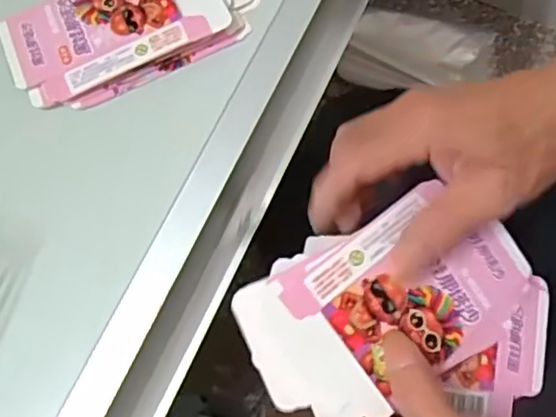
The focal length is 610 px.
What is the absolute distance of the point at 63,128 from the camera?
1.334ft

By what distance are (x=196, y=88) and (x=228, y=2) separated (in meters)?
0.063

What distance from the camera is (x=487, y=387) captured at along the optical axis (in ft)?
1.149

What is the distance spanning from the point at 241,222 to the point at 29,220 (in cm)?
14.0

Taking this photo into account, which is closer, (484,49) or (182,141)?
(182,141)

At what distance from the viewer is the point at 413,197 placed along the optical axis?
1.115ft

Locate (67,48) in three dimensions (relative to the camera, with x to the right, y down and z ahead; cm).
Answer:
(-14.2, -10.8, 41.3)

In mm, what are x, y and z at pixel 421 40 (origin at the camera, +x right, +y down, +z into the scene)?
(288, -334, 1207)

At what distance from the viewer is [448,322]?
334 mm

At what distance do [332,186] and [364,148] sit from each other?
0.027m

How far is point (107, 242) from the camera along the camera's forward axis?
40.9 cm

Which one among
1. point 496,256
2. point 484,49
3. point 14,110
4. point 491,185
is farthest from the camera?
point 484,49

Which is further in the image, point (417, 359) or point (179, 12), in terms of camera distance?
point (179, 12)

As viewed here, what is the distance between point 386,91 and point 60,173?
85.2 centimetres

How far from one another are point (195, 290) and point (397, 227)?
169 mm

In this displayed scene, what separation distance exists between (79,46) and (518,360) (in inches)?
13.51

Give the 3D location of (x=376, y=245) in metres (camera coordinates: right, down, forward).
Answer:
(0.053, 0.020, 0.328)

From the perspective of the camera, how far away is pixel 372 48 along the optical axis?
1180mm

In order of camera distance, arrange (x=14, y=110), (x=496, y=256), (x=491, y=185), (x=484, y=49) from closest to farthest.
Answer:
(x=491, y=185)
(x=496, y=256)
(x=14, y=110)
(x=484, y=49)

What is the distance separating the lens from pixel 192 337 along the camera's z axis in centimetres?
42.7

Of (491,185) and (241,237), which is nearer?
(491,185)

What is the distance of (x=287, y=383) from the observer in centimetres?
30.5

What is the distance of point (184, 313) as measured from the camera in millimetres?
432
